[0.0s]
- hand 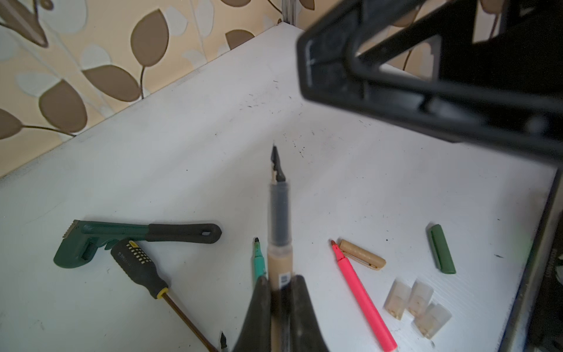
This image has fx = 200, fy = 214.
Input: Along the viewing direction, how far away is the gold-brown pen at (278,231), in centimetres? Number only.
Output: 8.4
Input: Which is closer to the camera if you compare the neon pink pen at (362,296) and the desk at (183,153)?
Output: neon pink pen
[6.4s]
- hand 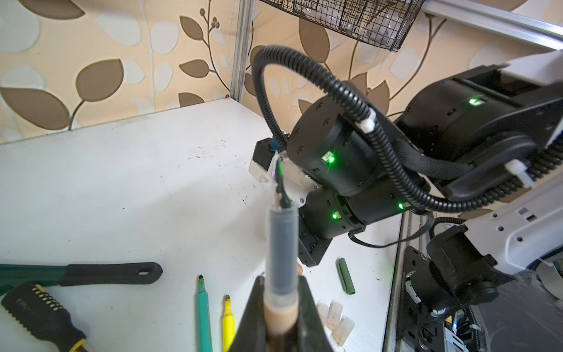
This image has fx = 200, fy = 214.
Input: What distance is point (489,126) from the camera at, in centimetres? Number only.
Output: 12.2
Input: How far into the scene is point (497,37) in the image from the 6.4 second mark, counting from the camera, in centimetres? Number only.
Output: 40.1
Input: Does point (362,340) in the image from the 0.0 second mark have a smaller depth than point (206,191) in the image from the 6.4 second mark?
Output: yep
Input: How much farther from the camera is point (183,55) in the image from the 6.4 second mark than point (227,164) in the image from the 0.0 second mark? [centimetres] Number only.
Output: 22.6
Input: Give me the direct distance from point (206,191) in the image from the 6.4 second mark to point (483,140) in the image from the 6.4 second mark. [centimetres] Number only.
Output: 40.4
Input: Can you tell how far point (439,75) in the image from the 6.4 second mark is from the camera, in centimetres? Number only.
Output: 47.1
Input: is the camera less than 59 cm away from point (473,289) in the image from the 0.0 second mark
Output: yep
